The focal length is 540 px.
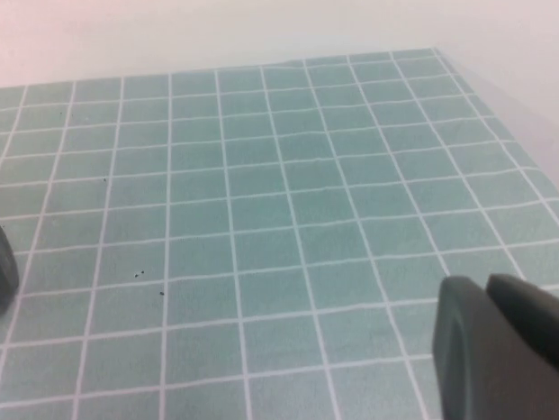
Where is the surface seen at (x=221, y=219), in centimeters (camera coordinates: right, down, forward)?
(-4.6, 0.8, 43.2)

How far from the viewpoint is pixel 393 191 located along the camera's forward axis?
1.504 feet

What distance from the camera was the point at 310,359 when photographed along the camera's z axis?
13.25 inches

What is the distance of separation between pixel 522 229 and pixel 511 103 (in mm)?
346

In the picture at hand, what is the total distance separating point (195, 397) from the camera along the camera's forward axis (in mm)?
316

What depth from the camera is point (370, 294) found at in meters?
0.376

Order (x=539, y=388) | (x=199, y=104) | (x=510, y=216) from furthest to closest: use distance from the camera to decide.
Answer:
(x=199, y=104) > (x=510, y=216) > (x=539, y=388)

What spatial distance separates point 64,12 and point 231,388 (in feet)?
1.457

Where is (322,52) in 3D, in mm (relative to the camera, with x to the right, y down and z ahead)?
(50, -184, 641)

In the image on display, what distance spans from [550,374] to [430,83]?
0.558 metres

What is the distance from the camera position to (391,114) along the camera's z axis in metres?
0.549

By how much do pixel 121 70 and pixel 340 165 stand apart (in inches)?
11.49

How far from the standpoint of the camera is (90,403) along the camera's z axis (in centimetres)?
31.4

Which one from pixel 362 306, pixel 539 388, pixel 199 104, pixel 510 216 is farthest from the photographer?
pixel 199 104

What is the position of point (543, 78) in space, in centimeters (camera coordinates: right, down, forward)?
(33.2, -16.5, 69.8)

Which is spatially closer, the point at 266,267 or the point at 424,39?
the point at 266,267

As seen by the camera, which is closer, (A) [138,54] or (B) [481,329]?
(B) [481,329]

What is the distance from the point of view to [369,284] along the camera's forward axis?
38.2 centimetres

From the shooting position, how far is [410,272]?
391 mm

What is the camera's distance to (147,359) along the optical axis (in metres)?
0.336

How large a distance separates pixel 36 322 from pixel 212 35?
0.378 meters

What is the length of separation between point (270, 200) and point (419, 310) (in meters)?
0.152

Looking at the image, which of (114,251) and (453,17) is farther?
(453,17)
